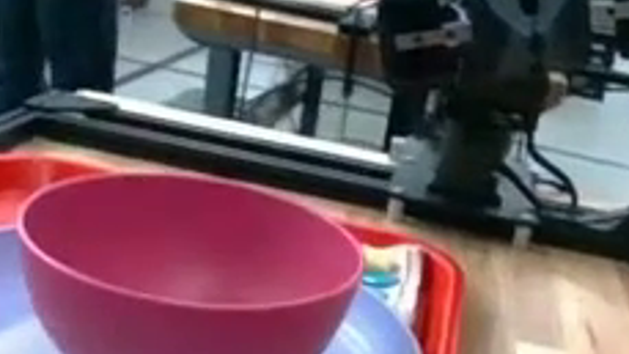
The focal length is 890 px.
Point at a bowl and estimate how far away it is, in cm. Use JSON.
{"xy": [193, 278], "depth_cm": 45.2}
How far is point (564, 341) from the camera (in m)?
0.581
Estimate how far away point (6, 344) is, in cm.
42.6
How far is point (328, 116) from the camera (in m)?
2.618
